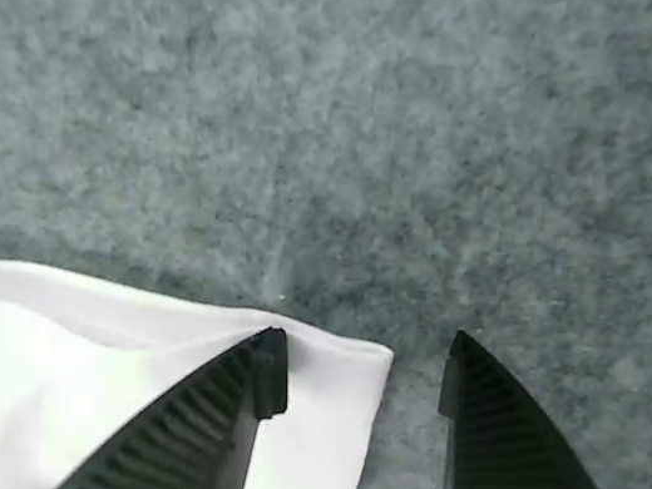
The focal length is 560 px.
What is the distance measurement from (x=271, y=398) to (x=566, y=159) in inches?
2.96

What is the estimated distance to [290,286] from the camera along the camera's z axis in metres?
0.120

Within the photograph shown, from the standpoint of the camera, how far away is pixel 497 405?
0.101m

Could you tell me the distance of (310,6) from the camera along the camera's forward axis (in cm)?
10.0

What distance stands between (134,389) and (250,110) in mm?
64

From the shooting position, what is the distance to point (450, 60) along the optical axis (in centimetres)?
10.3

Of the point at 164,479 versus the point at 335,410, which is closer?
the point at 164,479

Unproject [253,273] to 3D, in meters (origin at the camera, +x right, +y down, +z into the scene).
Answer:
(-0.015, 0.006, 0.119)

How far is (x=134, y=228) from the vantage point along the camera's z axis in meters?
0.115

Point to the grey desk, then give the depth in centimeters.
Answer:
(416,105), 10.6 centimeters

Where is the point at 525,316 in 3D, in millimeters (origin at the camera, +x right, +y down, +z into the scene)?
(43, 16, 122)

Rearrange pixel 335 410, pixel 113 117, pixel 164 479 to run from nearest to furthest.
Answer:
pixel 164 479 → pixel 113 117 → pixel 335 410

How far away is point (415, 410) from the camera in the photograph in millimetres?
131

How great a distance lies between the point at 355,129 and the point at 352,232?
21 mm

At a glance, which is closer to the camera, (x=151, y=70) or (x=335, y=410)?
(x=151, y=70)

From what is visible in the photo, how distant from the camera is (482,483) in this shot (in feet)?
0.274

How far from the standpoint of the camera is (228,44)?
103 mm

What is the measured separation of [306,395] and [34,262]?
65mm
